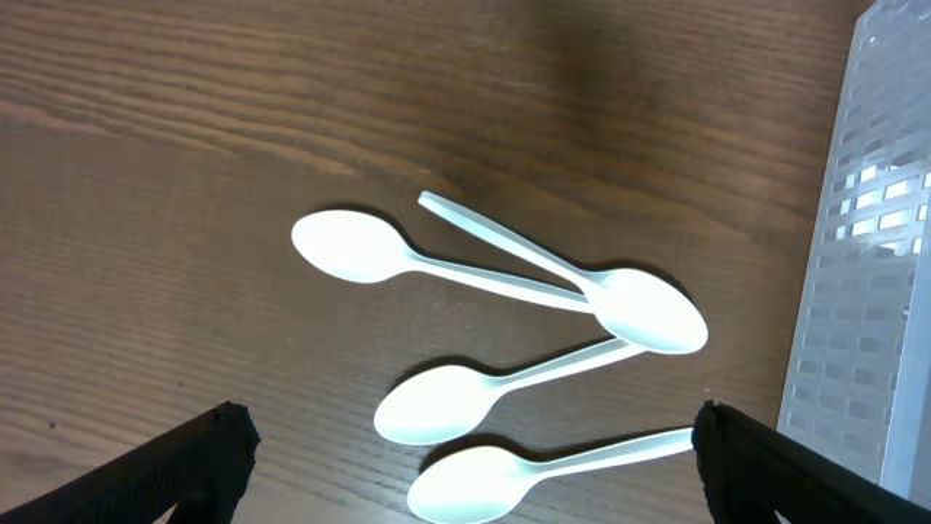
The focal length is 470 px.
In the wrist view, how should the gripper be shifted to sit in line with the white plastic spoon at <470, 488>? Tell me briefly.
Approximately 1 millimetre to the right and 143 millimetres down.

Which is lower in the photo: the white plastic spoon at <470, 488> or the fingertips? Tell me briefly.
The white plastic spoon at <470, 488> is lower in the photo.

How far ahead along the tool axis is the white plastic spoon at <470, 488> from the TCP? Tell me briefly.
About 99 millimetres, forward only.

